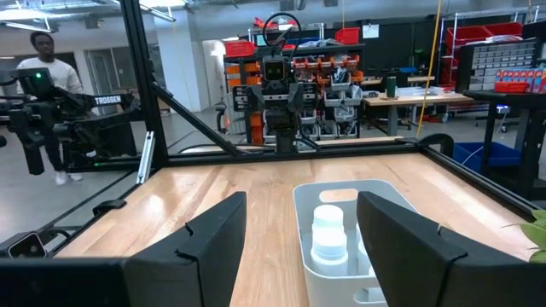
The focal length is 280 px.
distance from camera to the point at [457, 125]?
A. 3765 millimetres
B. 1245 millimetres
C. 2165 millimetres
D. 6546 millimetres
A.
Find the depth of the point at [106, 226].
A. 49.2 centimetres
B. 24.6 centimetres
A.
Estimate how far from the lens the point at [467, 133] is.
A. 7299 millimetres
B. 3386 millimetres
B.
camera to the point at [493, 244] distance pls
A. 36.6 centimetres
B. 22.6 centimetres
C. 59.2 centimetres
A.
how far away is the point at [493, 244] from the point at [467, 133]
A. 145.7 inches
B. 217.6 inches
A.
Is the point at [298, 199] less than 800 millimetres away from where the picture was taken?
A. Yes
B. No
A.
